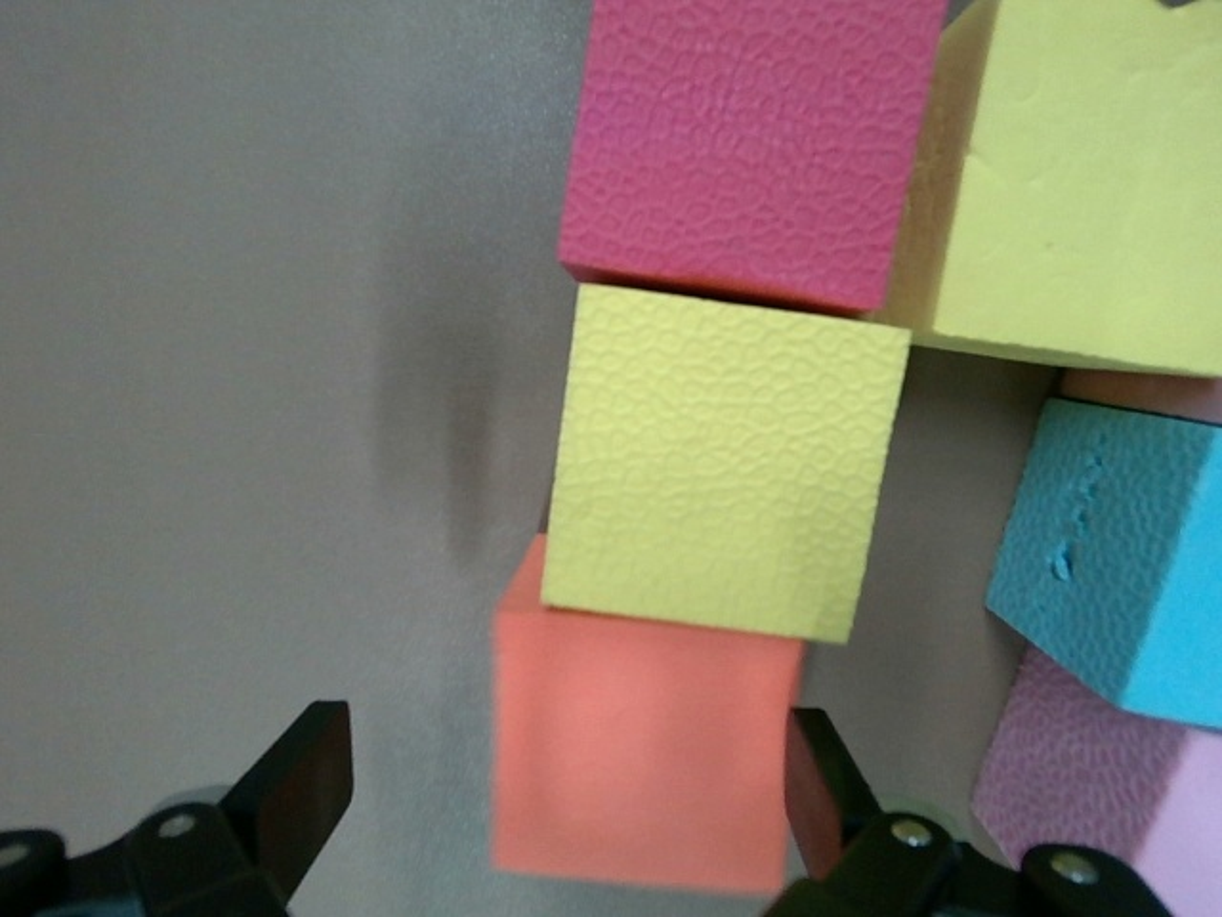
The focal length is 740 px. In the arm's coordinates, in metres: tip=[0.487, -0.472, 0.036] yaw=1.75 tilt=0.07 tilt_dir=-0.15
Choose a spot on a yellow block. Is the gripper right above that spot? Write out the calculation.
Yellow block: pixel (724, 461)
Going straight down, the gripper lands at: (570, 746)
Gap right in the picture ~ 0.031 m
Gap up in the picture ~ 0.066 m
Picture right, in the arm's axes = (cos(yaw), sin(yaw)) = (cos(1.75), sin(1.75)) = (-0.178, 0.984)
Picture up, in the arm's axes = (-sin(yaw), cos(yaw)) = (-0.984, -0.178)
Move = gap right * picture right + gap up * picture up = 0.031 * (-0.178, 0.984) + 0.066 * (-0.984, -0.178) = (-0.070, 0.019) m
Target = tip + move = (0.487, -0.472) + (-0.070, 0.019) = (0.417, -0.453) m
Length of the move = sqrt((-0.070)**2 + 0.019**2) = 0.073 m
Lined up (within 0.02 m)? 0.073 >= 0.02, so no
